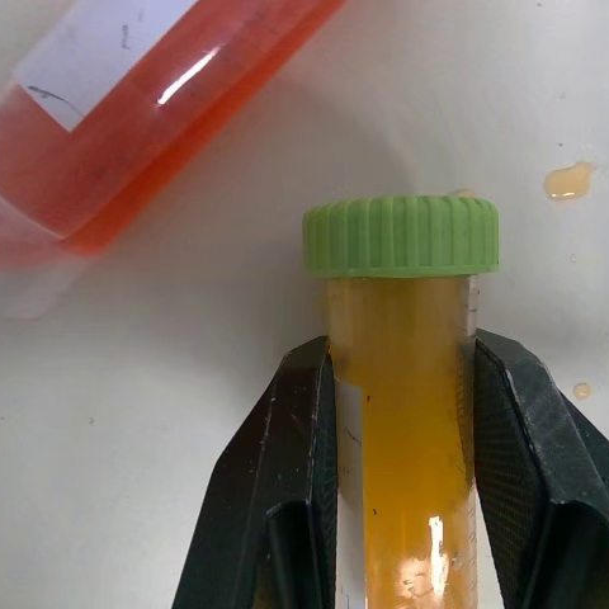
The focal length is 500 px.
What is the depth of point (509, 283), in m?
0.10
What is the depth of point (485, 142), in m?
0.10
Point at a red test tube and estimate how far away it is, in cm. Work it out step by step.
Pixel: (138, 114)
Edges: (54, 29), (189, 160)
Size in pixels = sqrt((189 - 54)^2 + (160 - 29)^2) = 188 px
Actual size ≈ 2.9 cm
Distance = focal length * actual size / size in pixels = 500 * 2.9 / 188 = 7.7 cm
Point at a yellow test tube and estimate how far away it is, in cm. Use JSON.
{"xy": [409, 506], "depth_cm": 8.4}
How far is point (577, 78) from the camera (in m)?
0.10
